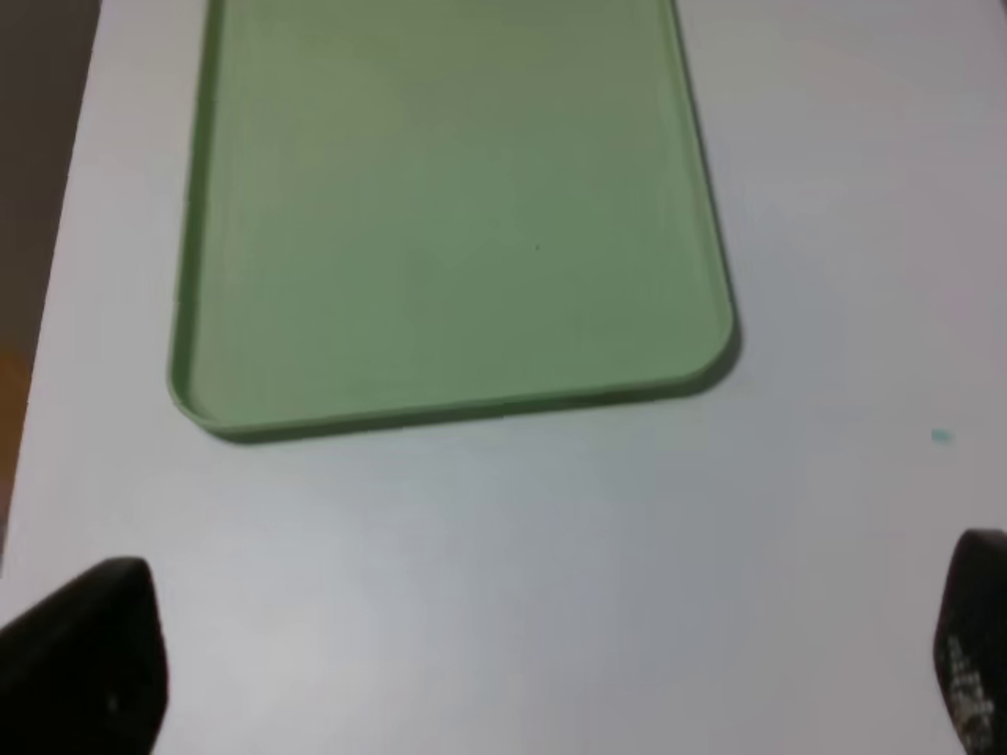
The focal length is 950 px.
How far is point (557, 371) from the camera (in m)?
0.446
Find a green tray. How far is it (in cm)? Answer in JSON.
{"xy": [206, 379], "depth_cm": 46.3}
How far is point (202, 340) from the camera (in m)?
0.474
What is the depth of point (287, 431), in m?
0.447
